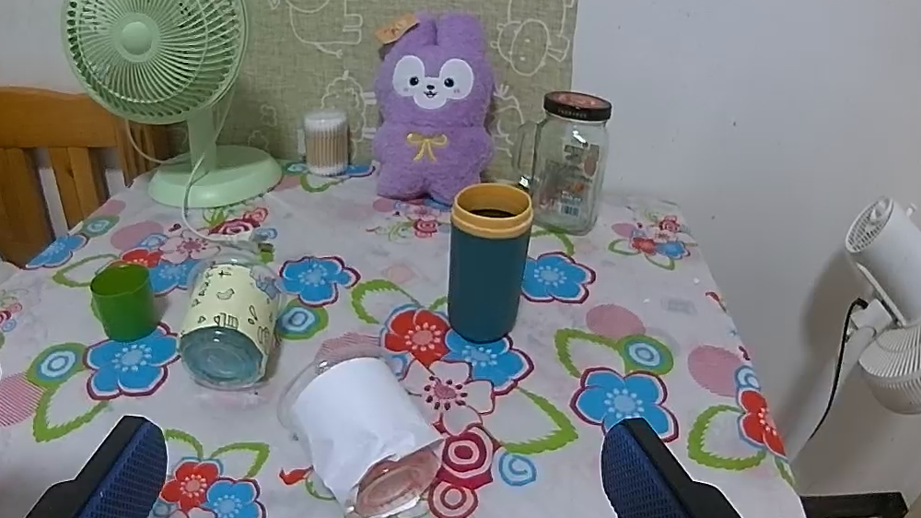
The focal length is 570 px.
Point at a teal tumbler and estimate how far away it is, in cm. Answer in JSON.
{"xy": [491, 214], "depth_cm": 41.8}
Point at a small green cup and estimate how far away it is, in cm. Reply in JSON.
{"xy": [122, 300], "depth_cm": 41.3}
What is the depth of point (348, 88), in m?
0.718
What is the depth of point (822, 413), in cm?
61.7
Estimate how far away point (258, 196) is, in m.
0.676
